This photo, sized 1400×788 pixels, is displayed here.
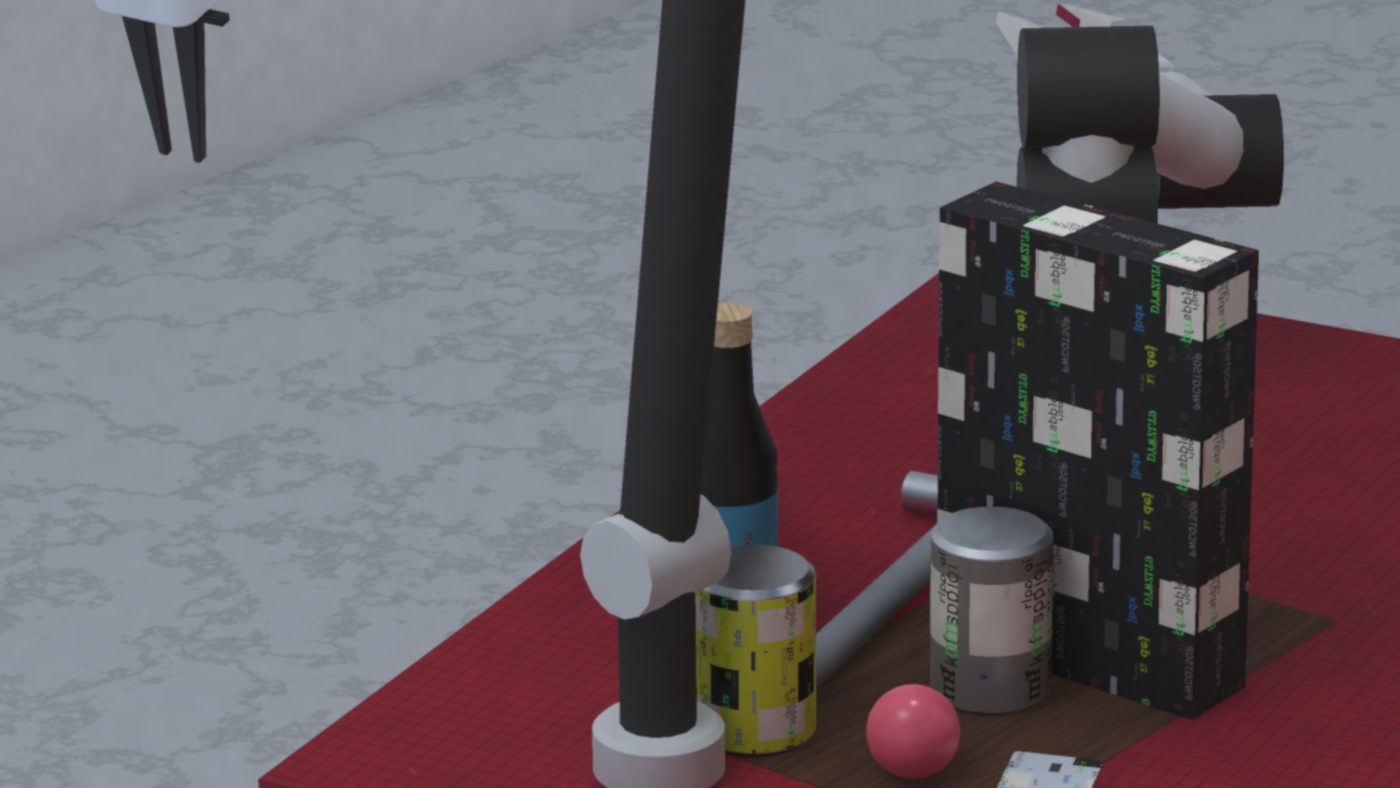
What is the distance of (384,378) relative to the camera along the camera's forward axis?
6.041 meters

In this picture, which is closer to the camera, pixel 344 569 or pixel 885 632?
pixel 885 632

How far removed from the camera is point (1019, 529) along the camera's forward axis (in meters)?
3.212

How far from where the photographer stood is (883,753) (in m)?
3.127

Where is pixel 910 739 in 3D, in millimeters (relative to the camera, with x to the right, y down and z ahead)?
(124, 203, 3117)

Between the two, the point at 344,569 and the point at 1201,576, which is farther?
the point at 344,569

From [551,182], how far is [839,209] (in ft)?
1.223

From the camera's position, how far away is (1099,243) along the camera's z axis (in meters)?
3.159

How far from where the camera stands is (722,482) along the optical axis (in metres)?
3.231

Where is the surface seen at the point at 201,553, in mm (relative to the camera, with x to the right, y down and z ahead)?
(-526, 168, 5597)

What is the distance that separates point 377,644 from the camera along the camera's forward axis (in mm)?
5384

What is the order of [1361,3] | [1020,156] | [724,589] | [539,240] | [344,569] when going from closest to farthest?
[724,589] < [1020,156] < [344,569] < [539,240] < [1361,3]

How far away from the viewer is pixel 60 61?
6394 millimetres

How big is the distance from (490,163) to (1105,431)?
3559 millimetres

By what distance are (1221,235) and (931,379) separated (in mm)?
2756

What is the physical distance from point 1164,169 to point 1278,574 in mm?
391

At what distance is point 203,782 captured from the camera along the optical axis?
16.733ft
